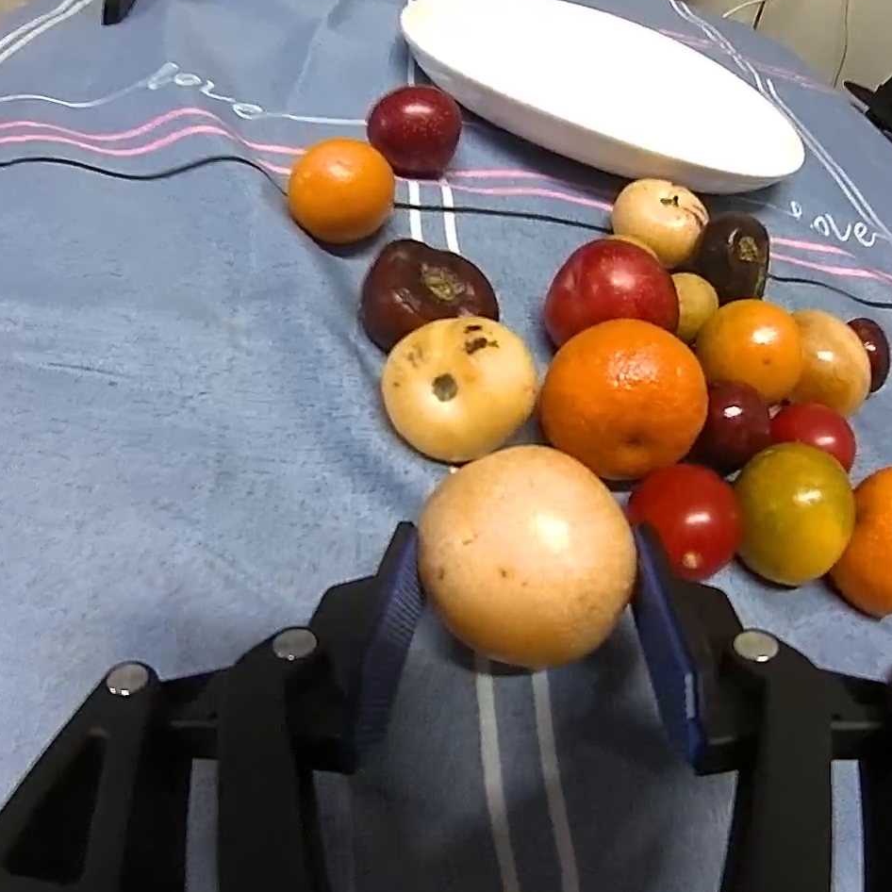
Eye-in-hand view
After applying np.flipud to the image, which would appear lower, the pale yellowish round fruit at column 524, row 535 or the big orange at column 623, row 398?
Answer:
the big orange
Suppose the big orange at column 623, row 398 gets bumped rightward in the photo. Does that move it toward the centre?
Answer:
no
